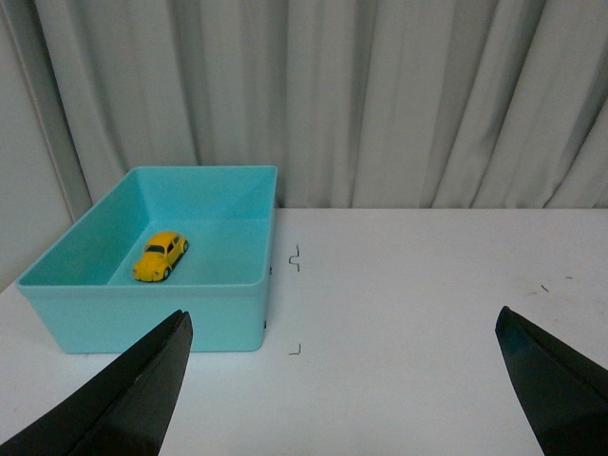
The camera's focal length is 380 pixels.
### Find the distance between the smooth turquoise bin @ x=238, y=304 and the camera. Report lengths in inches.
Around 14.2 in.

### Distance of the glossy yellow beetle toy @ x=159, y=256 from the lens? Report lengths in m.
Roughly 0.498 m.

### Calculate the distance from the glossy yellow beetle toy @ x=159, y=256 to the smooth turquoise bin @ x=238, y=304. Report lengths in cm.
It's about 19.2 cm.

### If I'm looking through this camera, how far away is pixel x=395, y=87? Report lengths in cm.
56.0 cm or so.

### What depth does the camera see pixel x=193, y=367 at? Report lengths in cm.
It's 39.7 cm away.

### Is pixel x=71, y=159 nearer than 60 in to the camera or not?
yep

